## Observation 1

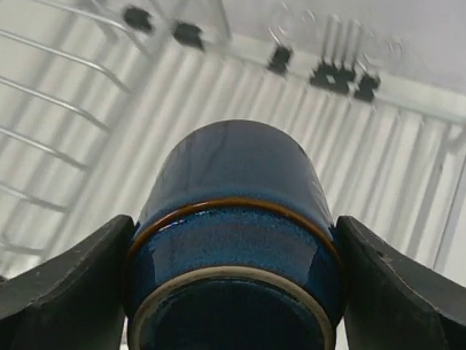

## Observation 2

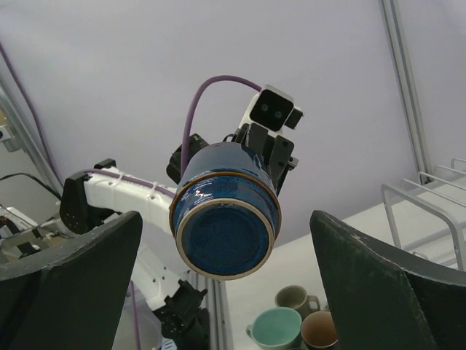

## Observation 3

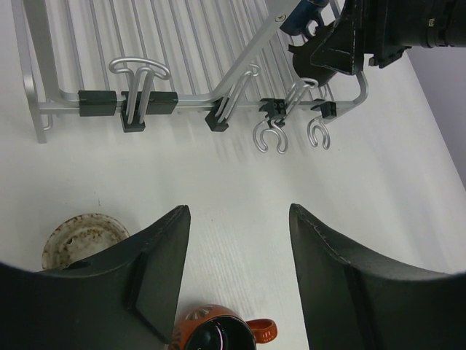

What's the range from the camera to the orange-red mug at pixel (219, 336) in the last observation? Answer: 29.1 cm
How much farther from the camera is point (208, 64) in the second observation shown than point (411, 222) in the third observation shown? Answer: 21.5 cm
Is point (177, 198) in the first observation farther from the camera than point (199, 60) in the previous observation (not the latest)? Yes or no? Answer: no
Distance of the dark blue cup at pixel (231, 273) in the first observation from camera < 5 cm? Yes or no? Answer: no
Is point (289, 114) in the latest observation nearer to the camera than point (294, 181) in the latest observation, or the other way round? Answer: point (289, 114) in the latest observation
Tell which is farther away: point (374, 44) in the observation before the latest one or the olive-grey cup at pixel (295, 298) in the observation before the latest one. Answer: point (374, 44) in the observation before the latest one
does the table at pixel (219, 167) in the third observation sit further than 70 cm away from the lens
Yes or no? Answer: no
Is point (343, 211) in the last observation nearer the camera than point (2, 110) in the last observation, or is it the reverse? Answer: point (2, 110) in the last observation
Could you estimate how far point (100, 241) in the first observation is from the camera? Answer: 11.6 cm
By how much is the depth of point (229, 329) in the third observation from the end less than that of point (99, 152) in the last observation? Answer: 20.1 cm
